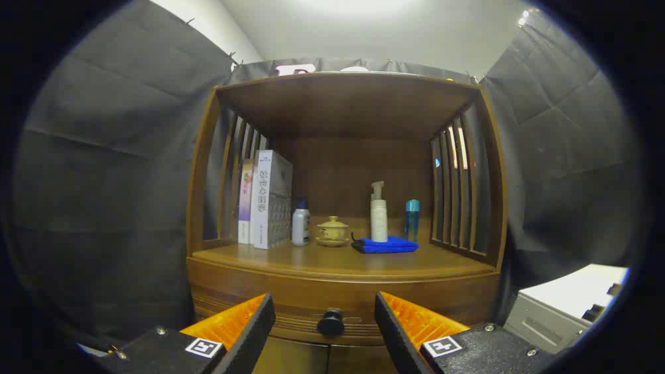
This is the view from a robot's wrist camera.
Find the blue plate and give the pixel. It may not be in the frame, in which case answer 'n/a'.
n/a

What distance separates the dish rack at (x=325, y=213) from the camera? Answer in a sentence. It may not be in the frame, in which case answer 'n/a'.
n/a

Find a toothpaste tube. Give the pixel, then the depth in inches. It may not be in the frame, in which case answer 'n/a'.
n/a

Locate a shut drawer with one point. It may not be in the frame, in which case answer 'n/a'.
(x=344, y=300)

